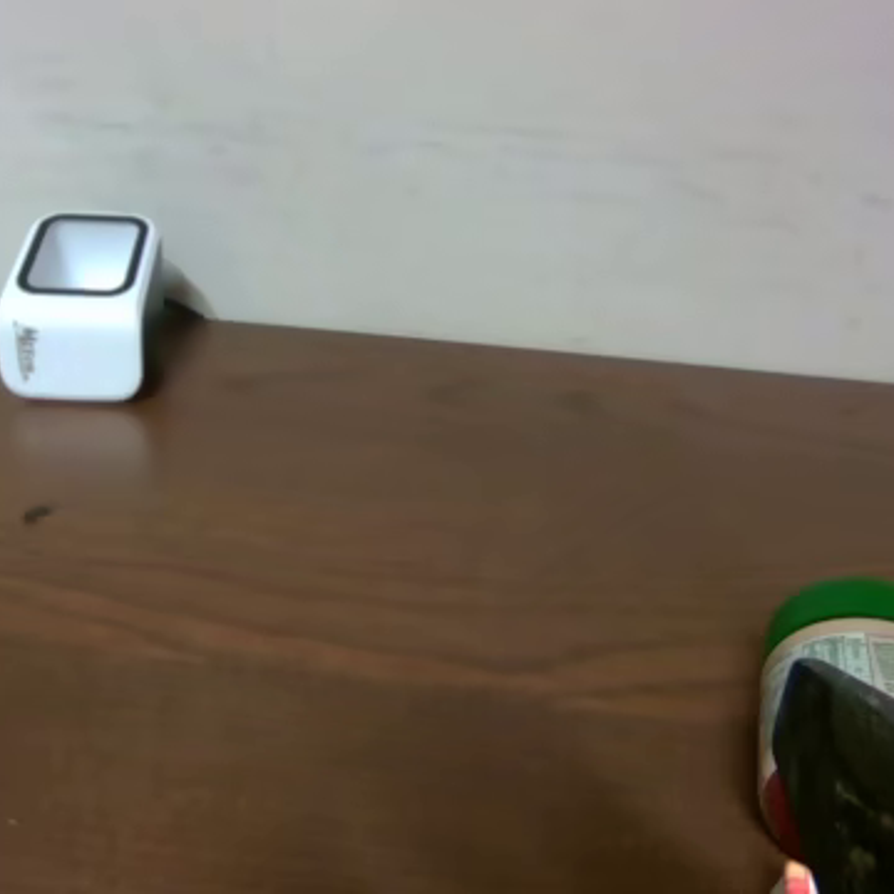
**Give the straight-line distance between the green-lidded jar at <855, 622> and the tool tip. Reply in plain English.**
About 24.8 centimetres from the green-lidded jar at <855, 622>.

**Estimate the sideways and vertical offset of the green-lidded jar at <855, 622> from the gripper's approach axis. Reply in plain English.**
It's 16.9 centimetres to the right and 9.7 centimetres down in the gripper's frame.

